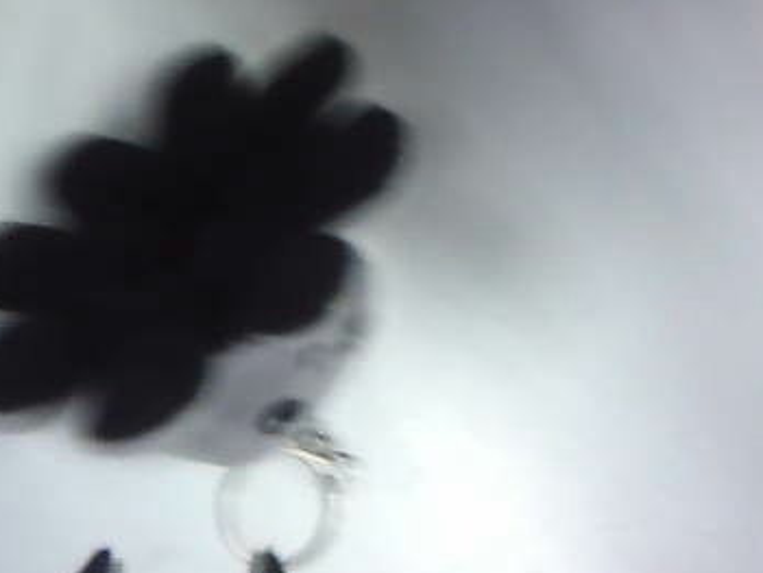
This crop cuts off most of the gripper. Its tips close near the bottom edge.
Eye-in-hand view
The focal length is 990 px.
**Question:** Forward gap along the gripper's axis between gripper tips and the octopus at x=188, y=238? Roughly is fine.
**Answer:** About 8 cm

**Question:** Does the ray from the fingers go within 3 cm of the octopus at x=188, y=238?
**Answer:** Yep

